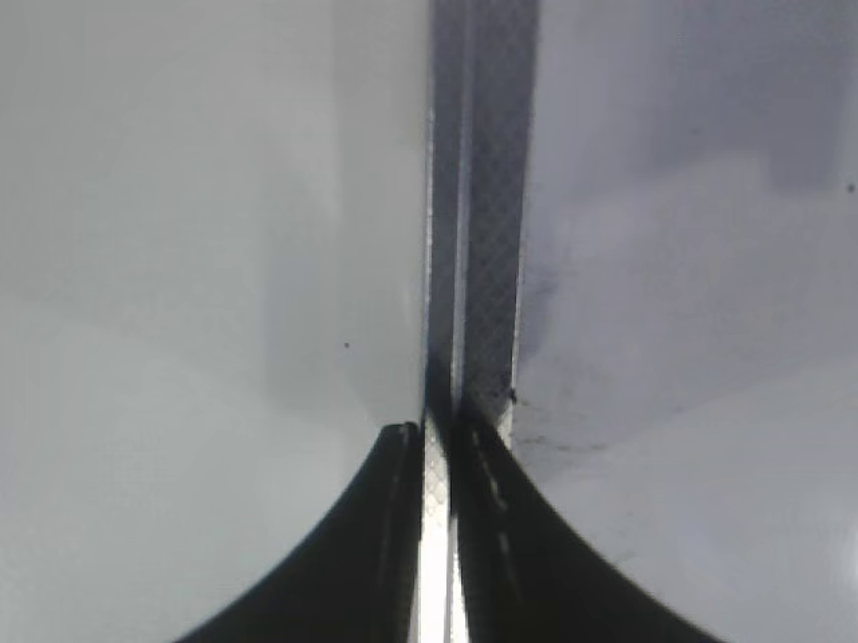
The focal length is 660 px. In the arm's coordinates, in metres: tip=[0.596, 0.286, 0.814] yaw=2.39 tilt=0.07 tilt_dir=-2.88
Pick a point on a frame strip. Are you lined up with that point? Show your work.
Frame strip: pixel (436, 434)
Where the gripper would land: (441, 461)
Offset right in the picture ≈ -0.001 m
Offset up in the picture ≈ 0.005 m
Picture right, in the arm's axes = (cos(yaw), sin(yaw)) = (cos(2.39), sin(2.39)) = (-0.731, 0.683)
Picture up, in the arm's axes = (-sin(yaw), cos(yaw)) = (-0.683, -0.731)
Move = offset right * picture right + offset up * picture up = -0.001 * (-0.731, 0.683) + 0.005 * (-0.683, -0.731) = (-0.003, -0.004) m
Goal = tip + move = (0.596, 0.286) + (-0.003, -0.004) = (0.593, 0.282) m
Length of the move = sqrt((-0.003)^2 + (-0.004)^2) = 0.005 m
Lined up (within 0.02 m)? 0.005 < 0.02, so yes
